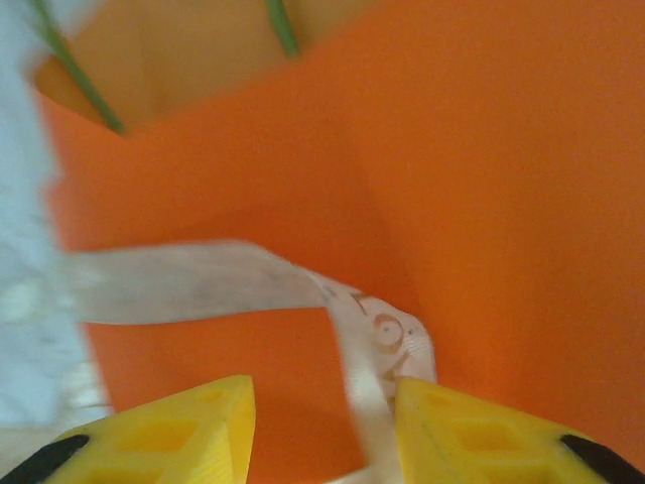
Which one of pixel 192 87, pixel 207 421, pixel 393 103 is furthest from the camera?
pixel 192 87

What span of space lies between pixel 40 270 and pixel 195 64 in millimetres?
176

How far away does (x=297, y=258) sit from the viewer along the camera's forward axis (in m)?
0.11

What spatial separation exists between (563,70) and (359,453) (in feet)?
0.35

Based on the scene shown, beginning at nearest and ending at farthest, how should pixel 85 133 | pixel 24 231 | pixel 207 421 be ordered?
pixel 207 421
pixel 85 133
pixel 24 231

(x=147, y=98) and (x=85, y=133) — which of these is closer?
(x=85, y=133)

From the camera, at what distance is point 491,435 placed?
7.1 centimetres

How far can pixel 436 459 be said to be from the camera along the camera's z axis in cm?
6.2

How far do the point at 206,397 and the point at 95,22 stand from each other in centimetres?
16.2

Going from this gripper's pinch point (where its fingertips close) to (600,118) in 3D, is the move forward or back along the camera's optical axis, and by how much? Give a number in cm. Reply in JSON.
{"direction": "back", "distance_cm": 2.0}

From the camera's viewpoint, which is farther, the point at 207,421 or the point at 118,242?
the point at 118,242

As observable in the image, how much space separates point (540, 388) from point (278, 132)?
0.297ft

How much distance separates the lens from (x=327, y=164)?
0.10 m

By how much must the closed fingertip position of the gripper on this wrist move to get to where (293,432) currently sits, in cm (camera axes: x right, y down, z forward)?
(-0.9, 2.2, 3.0)

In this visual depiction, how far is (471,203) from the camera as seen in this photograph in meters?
0.09

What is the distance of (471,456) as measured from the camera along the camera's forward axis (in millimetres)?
59

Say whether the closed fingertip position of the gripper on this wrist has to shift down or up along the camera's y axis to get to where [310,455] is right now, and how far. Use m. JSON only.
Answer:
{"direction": "down", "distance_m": 0.028}

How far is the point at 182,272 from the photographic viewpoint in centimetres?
12.3

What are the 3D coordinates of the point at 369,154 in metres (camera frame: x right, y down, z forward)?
(0.012, -0.022, 0.097)

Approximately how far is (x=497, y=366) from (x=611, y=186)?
0.05 metres

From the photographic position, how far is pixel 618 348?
0.267 feet

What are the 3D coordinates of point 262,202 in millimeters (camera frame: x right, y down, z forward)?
(-17, -12, 114)

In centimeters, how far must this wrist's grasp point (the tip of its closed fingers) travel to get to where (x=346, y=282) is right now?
3.1

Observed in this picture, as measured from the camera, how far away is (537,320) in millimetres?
89

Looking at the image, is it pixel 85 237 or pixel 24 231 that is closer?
pixel 85 237

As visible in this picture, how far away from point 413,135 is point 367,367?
5.8cm

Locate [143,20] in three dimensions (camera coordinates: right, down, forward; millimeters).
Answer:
(-72, -90, 157)
